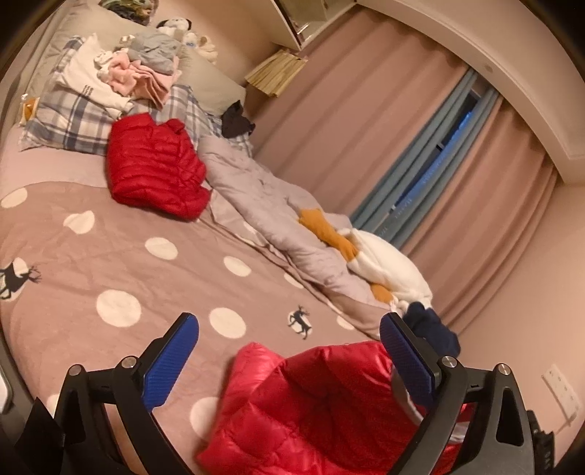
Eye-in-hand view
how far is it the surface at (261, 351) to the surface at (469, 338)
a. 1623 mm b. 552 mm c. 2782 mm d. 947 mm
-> a. 1623 mm
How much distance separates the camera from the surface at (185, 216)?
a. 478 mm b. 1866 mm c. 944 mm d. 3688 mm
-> a. 478 mm
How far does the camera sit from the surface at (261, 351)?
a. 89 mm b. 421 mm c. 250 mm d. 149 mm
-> c. 250 mm
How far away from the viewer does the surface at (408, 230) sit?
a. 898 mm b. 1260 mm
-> b. 1260 mm
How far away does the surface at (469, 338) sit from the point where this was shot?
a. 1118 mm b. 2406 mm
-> a. 1118 mm
